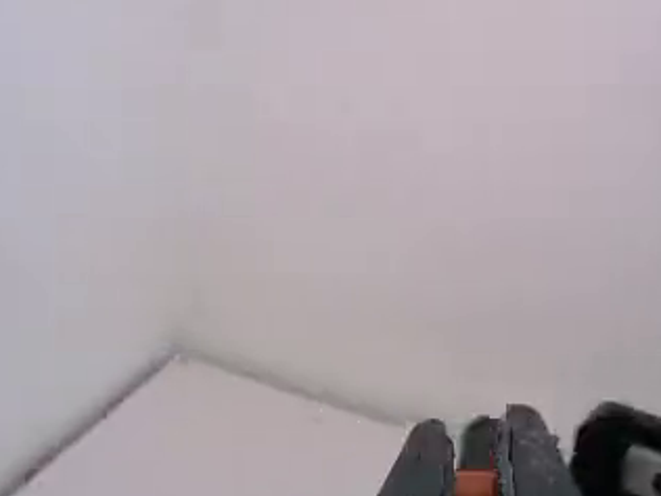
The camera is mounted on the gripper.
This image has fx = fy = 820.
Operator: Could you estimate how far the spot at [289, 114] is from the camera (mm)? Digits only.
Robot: 963
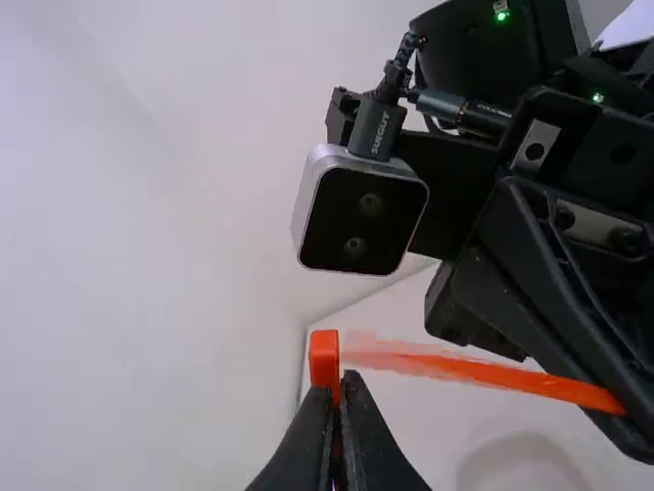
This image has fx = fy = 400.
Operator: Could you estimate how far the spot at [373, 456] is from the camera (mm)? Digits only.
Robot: 58
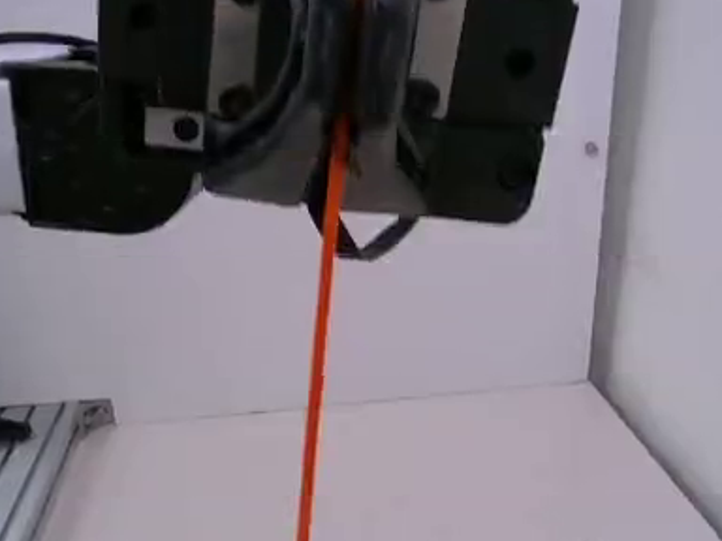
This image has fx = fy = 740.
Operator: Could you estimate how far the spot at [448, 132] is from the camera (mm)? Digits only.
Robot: 171
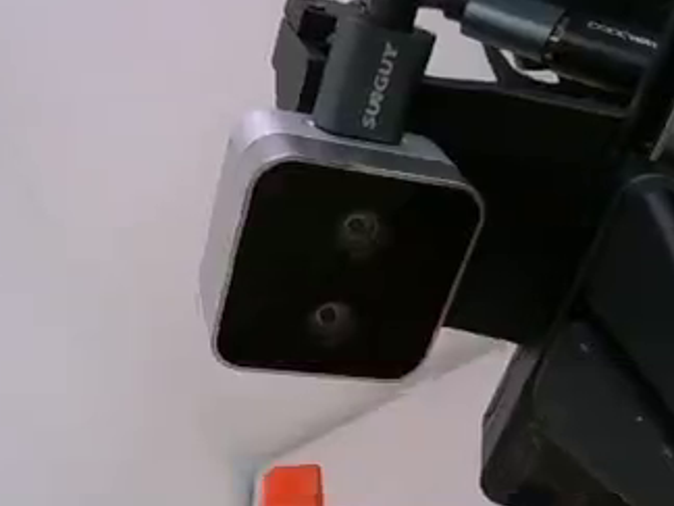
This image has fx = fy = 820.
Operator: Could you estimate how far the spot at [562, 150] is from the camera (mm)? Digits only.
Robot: 149
